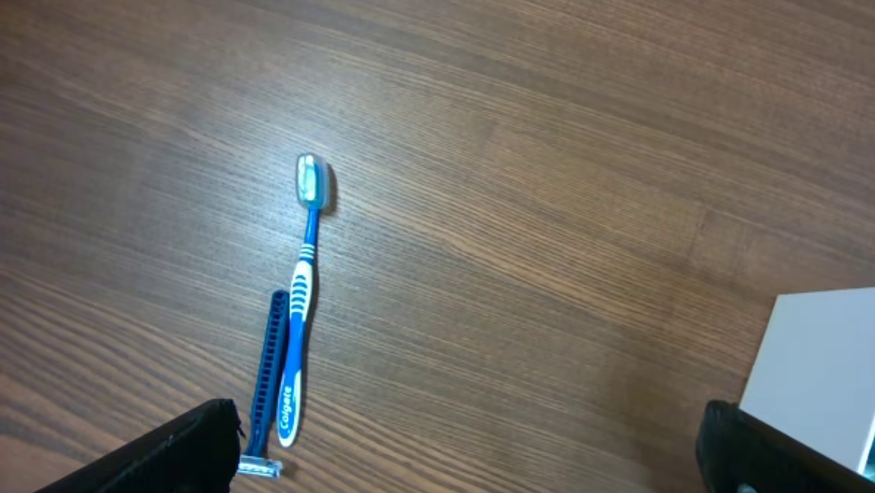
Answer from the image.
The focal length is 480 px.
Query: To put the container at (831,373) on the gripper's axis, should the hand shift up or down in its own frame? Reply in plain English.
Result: In the tool frame, pointing straight at the container at (831,373) requires the gripper to move down.
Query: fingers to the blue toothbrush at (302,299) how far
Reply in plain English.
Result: Estimated at 239 mm.
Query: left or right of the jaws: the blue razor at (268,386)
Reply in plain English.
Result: Should be left.
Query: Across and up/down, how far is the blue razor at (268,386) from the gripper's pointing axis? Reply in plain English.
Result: The sideways and vertical offset from the gripper's axis to the blue razor at (268,386) is 128 mm to the left and 136 mm down.
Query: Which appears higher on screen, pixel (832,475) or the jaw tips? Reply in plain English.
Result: In the image, the jaw tips appear higher than pixel (832,475).
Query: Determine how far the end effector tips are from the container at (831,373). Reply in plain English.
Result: The gap is 256 mm.
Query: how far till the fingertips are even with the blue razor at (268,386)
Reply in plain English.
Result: It's 163 mm.
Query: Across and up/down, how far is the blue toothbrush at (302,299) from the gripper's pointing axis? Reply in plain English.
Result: The gripper should go 109 mm to the left and 90 mm down.
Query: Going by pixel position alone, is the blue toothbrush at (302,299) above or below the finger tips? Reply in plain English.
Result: In the image, the blue toothbrush at (302,299) is above the finger tips.
